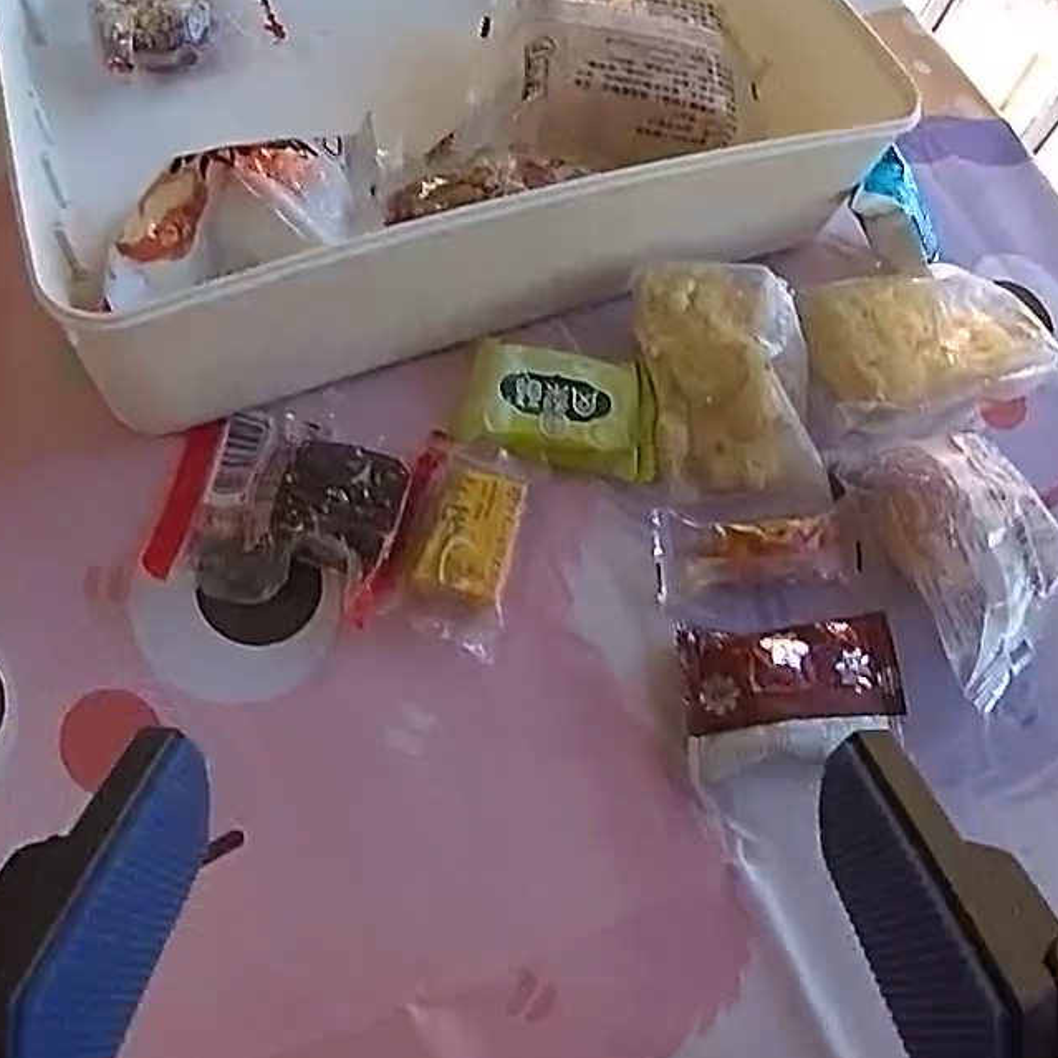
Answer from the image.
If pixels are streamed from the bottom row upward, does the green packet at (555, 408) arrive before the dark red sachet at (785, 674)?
No
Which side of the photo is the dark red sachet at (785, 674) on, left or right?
Right
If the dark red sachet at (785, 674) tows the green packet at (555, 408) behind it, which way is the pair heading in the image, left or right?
Right
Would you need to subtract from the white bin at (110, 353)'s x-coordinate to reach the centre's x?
No
